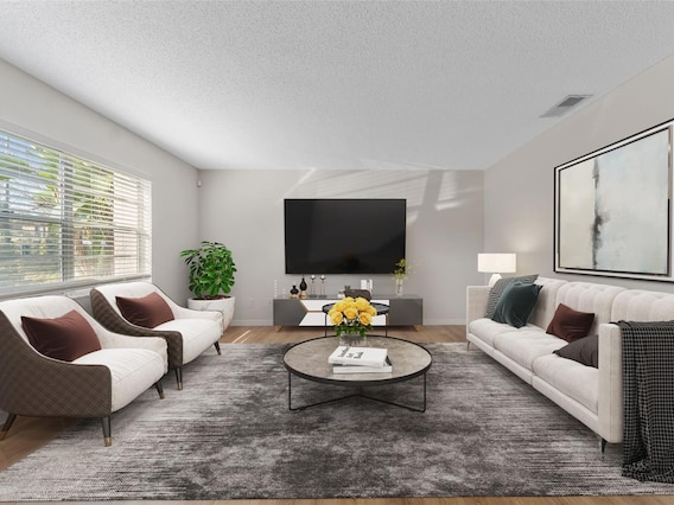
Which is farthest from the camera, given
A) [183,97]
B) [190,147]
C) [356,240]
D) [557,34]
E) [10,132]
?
[356,240]

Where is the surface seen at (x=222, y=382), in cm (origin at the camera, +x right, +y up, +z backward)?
(-103, -117, -322)

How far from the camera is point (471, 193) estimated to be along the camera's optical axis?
5676mm

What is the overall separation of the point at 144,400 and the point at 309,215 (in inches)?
136

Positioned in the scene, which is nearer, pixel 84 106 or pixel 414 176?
pixel 84 106

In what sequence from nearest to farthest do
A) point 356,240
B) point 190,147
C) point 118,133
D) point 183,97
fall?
point 183,97 → point 118,133 → point 190,147 → point 356,240

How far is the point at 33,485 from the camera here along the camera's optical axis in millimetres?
1824

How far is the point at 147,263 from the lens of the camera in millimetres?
4387

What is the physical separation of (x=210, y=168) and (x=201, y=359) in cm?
313

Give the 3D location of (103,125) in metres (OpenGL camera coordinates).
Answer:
(-2.30, 1.26, -3.58)

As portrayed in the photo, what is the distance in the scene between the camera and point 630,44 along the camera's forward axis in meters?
2.21

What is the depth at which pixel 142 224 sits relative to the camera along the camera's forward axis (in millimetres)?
4337

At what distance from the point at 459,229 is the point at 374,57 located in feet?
12.6

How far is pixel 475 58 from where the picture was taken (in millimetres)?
2402

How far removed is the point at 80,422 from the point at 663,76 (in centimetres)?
476

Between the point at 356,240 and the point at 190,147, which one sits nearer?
the point at 190,147

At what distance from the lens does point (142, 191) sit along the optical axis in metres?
4.34

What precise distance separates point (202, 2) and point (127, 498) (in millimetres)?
2547

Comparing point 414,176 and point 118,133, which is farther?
point 414,176

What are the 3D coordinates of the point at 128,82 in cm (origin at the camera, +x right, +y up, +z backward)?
(-163, 134, -283)

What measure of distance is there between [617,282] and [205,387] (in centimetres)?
362

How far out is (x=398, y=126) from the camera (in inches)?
146

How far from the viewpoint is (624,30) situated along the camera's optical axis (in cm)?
207
